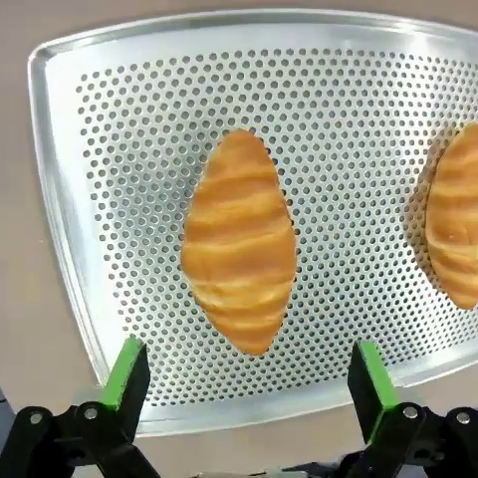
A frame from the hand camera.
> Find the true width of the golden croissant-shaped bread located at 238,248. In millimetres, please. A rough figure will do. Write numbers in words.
Sixty-five millimetres.
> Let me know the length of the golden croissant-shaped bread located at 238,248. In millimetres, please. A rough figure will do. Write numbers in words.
One hundred thirty-nine millimetres.
